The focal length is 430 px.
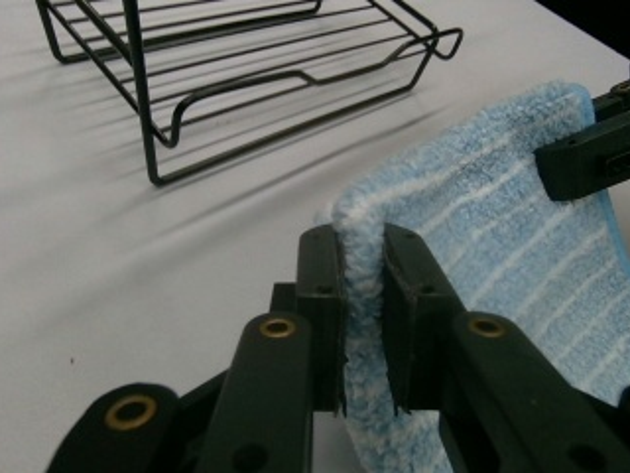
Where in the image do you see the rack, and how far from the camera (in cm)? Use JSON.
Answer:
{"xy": [221, 79], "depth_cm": 26.3}

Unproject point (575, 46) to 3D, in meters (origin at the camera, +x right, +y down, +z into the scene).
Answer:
(0.261, -0.191, 0.426)

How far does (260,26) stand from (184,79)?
0.295 feet

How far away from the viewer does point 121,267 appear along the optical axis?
0.570ft

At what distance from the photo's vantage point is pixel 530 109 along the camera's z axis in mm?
157

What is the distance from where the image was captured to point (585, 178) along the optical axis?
15.7 centimetres

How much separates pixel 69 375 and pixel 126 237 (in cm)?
6.0

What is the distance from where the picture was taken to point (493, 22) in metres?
0.41

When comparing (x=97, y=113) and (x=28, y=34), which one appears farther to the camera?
(x=28, y=34)

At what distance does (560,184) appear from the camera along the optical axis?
16.0cm

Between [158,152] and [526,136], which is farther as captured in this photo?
[158,152]

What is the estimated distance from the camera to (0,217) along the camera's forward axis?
174mm

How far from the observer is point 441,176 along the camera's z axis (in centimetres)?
13.0

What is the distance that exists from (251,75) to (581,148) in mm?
194

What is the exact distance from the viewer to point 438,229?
12.6 centimetres

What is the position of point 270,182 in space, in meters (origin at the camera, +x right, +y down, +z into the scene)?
(-0.023, -0.028, 0.221)

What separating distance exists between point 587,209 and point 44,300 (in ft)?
0.70

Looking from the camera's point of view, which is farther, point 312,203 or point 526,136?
point 312,203
